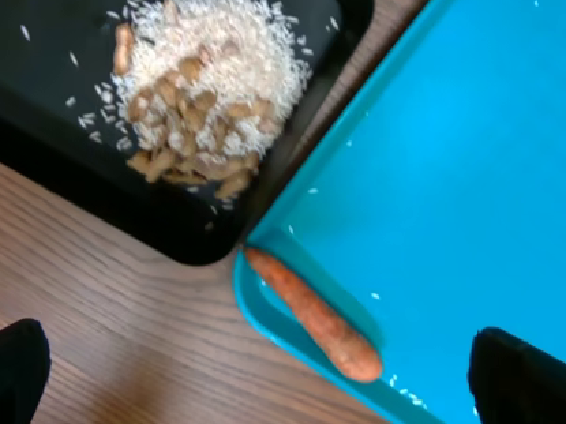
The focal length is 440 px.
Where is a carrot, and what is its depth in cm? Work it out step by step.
Pixel: (345, 345)
Endpoints: (246, 249), (376, 378)
Apparent span = sqrt((376 - 246)^2 + (378 - 249)^2) = 183 px
True span ≈ 12.0 cm
Depth = focal length * true span / apparent span = 440 * 12.0 / 183 = 28.9 cm
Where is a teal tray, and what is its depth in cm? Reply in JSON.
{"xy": [484, 206], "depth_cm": 28.4}
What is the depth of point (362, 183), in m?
0.28
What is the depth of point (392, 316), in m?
0.30
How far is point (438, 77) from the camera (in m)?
0.27
